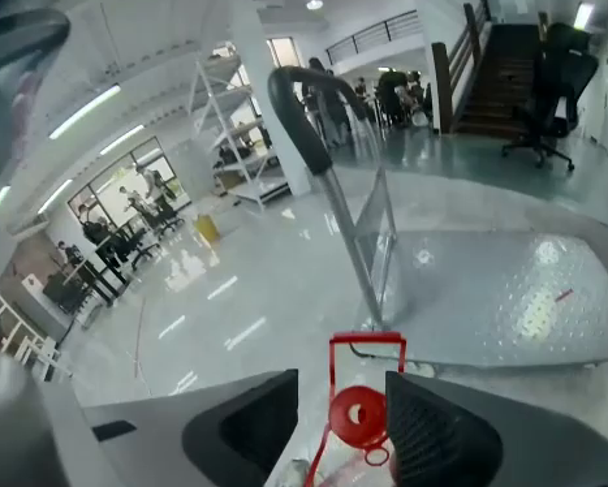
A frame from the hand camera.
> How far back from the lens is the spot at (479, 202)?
It's about 88.1 cm away.
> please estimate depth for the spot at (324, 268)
I'd say 112.1 cm.
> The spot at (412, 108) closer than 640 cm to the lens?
Yes
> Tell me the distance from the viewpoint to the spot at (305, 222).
Maybe 174.8 cm.
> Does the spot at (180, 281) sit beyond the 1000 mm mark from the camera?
Yes
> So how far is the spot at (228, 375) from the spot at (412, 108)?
approx 502.0 cm
